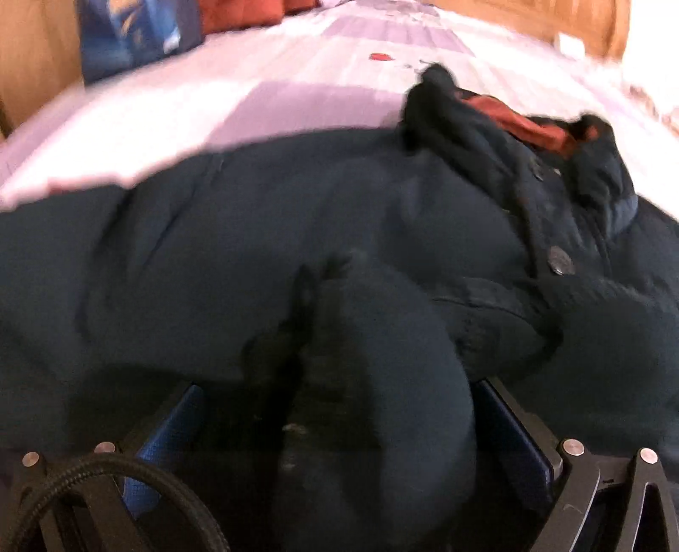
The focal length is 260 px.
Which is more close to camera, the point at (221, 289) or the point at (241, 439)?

The point at (241, 439).

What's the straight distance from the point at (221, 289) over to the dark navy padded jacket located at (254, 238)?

~0.029 meters.

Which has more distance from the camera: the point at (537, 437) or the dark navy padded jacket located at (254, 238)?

The dark navy padded jacket located at (254, 238).

